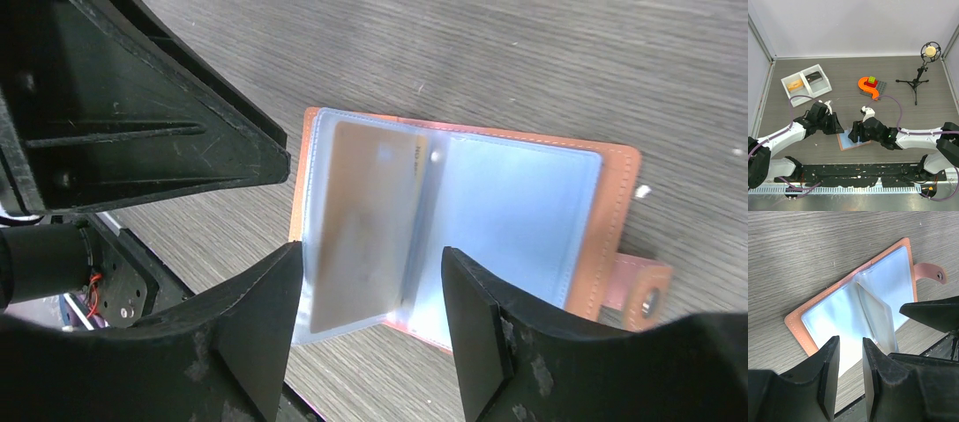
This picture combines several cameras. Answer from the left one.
Question: distance camera the spot at pixel (x=76, y=107)
Answer in cm. Tell me briefly.
Answer: Around 11.7 centimeters.

Question: Could you estimate how far the greyish-tan credit card at (x=363, y=220) is from the camera? Answer in cm. Tell me briefly.
Answer: 15.5 centimeters from the camera.

Question: I want to know how far the spot at pixel (x=278, y=397) is from the camera. Answer in cm. Tell me briefly.
Answer: Somewhere near 11.5 centimeters.

